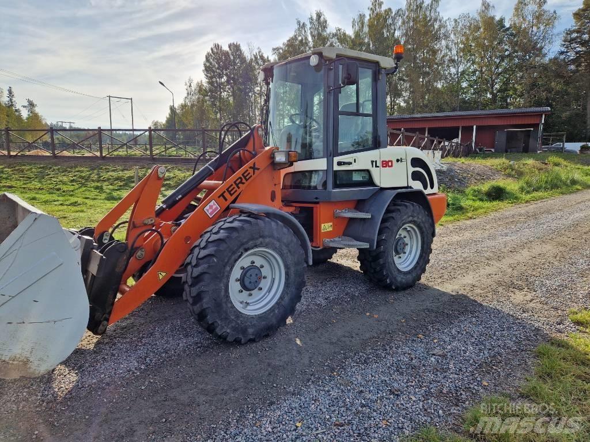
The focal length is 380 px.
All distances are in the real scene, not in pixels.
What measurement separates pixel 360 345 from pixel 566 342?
1.82 metres

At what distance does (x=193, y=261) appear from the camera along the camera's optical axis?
121 inches

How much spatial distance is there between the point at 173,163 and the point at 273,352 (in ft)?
44.5

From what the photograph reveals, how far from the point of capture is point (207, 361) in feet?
10.3

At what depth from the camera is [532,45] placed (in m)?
38.3

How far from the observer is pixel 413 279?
16.1ft

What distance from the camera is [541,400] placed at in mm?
2643

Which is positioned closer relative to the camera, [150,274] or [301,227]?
[150,274]

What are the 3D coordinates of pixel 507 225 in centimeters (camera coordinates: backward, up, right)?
(-870, -10, 481)

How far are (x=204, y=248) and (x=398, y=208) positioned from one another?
8.58ft

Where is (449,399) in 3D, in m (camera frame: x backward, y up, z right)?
(-2.69, -1.25, 1.08)

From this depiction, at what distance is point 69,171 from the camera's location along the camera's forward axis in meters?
14.6

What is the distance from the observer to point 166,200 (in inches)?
159

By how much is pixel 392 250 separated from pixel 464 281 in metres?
1.30

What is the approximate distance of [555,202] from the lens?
11688 millimetres

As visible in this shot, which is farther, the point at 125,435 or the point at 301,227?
the point at 301,227

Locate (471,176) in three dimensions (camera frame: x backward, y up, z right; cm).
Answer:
(-1484, 170, 681)

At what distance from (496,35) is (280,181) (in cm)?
4533

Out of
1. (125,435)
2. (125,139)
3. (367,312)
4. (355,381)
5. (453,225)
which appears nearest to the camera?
(125,435)

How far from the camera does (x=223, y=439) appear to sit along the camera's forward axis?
231cm

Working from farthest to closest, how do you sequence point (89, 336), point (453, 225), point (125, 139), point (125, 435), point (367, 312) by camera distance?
point (125, 139) → point (453, 225) → point (367, 312) → point (89, 336) → point (125, 435)

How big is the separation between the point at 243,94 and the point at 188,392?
156 ft
